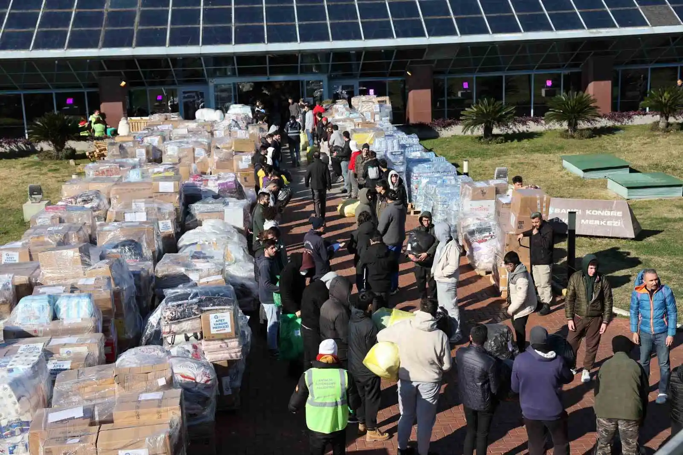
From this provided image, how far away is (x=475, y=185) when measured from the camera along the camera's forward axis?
14367mm

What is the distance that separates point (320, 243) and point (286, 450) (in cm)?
339

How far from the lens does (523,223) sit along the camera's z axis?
12.5m

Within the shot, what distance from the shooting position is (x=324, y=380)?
23.3ft

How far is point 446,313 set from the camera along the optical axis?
9844 mm

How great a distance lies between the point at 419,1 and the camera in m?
30.1

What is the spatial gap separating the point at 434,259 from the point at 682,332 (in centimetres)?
364

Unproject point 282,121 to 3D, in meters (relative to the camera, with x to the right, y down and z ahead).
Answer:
(-2.19, -3.95, 29.47)

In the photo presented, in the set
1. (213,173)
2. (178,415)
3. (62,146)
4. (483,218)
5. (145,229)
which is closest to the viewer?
(178,415)

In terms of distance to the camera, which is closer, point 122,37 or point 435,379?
point 435,379

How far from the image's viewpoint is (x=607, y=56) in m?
30.2

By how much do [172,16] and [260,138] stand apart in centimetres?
1093

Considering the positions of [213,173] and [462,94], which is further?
[462,94]

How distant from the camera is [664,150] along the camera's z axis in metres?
24.5

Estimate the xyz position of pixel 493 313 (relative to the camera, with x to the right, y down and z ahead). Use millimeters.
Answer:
(2344, 1318, 12188)

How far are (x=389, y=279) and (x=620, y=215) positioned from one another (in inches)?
272

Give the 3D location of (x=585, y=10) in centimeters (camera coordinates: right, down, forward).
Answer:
(909, -809, 2944)

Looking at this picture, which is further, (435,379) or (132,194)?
(132,194)

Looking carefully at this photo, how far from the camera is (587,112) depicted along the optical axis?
2695cm

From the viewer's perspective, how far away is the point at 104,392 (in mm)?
7457

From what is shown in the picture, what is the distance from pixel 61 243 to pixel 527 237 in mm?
7071

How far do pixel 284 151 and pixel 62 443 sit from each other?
19.0m

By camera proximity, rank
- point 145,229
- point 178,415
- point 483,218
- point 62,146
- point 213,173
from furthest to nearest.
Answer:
point 62,146 → point 213,173 → point 483,218 → point 145,229 → point 178,415
